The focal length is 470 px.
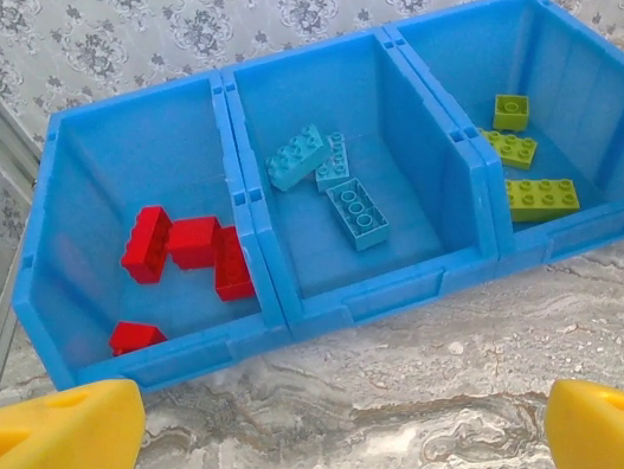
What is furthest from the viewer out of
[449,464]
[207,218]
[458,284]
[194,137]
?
[194,137]

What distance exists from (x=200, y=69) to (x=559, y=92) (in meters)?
0.378

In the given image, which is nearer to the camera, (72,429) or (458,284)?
(72,429)

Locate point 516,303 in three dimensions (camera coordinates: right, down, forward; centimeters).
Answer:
(15.8, 5.3, 34.9)

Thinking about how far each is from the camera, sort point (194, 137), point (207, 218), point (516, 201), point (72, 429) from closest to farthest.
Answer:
point (72, 429), point (516, 201), point (207, 218), point (194, 137)

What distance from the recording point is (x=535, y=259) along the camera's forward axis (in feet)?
1.093

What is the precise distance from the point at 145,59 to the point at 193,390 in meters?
0.361

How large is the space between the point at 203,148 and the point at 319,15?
198mm

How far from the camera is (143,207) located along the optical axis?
430 mm

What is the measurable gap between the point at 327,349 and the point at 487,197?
0.530 ft

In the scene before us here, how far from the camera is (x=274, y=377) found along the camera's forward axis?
0.347m

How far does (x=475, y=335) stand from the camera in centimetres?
33.9

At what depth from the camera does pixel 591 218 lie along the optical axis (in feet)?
1.050

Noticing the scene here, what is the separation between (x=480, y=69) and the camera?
1.530 ft

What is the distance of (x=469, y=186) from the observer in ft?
0.984

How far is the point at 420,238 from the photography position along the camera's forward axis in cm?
39.9

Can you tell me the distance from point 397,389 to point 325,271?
0.115 metres

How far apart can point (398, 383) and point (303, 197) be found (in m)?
0.201

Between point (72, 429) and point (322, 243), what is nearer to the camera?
point (72, 429)

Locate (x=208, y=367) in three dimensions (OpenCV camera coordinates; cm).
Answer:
(-7.2, 9.3, 33.0)

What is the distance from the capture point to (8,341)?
0.424 meters

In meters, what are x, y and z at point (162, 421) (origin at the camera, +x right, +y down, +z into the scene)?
(-0.107, 0.135, 0.340)
